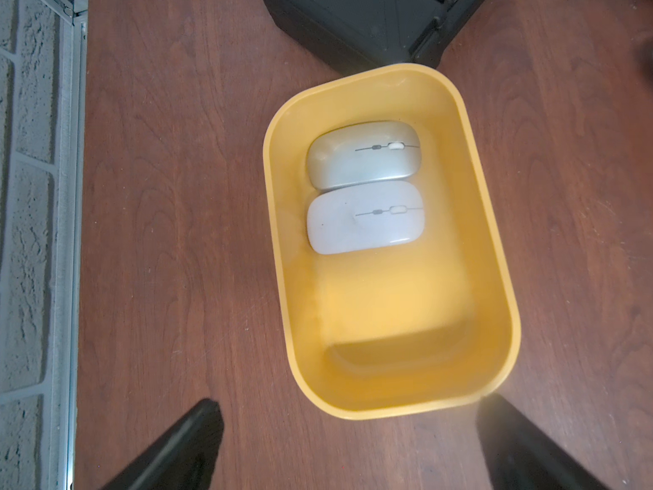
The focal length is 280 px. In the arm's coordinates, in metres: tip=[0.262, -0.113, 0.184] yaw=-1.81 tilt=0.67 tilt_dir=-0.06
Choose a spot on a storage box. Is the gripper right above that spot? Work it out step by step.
Storage box: pixel (402, 318)
Spot straight below the gripper: (379, 338)
Gap right in the image ≈ 0.021 m
Gap up in the image ≈ 0.018 m
Image right, in the arm's axes = (cos(yaw), sin(yaw)) = (cos(-1.81), sin(-1.81)) = (-0.237, -0.972)
Image up, in the arm's axes = (-sin(yaw), cos(yaw)) = (0.972, -0.237)
Move = gap right × image right + gap up × image up = 0.021 × (-0.237, -0.972) + 0.018 × (0.972, -0.237) = (0.013, -0.025) m
Target = tip + move = (0.262, -0.113) + (0.013, -0.025) = (0.275, -0.138) m
Length of the move = √(0.013² + (-0.025)²) = 0.028 m
Lined up (within 0.02 m)? 0.028 ≥ 0.02, so no
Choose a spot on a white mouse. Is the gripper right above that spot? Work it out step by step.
White mouse: pixel (363, 216)
Spot straight below the gripper: (379, 338)
Gap right in the image ≈ -0.011 m
Gap up in the image ≈ 0.102 m
Image right, in the arm's axes = (cos(yaw), sin(yaw)) = (cos(-1.81), sin(-1.81)) = (-0.237, -0.972)
Image up, in the arm's axes = (-sin(yaw), cos(yaw)) = (0.972, -0.237)
Move = gap right × image right + gap up × image up = -0.011 × (-0.237, -0.972) + 0.102 × (0.972, -0.237) = (0.102, -0.013) m
Target = tip + move = (0.262, -0.113) + (0.102, -0.013) = (0.364, -0.126) m
Length of the move = √(0.102² + (-0.013)²) = 0.103 m
Lined up (within 0.02 m)? 0.103 ≥ 0.02, so no
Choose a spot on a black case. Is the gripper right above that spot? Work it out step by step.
Black case: pixel (366, 27)
Spot straight below the gripper: (379, 338)
Gap right in the image ≈ -0.003 m
Gap up in the image ≈ 0.252 m
Image right, in the arm's axes = (cos(yaw), sin(yaw)) = (cos(-1.81), sin(-1.81)) = (-0.237, -0.972)
Image up, in the arm's axes = (-sin(yaw), cos(yaw)) = (0.972, -0.237)
Move = gap right × image right + gap up × image up = -0.003 × (-0.237, -0.972) + 0.252 × (0.972, -0.237) = (0.246, -0.057) m
Target = tip + move = (0.262, -0.113) + (0.246, -0.057) = (0.508, -0.170) m
Length of the move = √(0.246² + (-0.057)²) = 0.253 m
Lined up (within 0.02 m)? 0.253 ≥ 0.02, so no
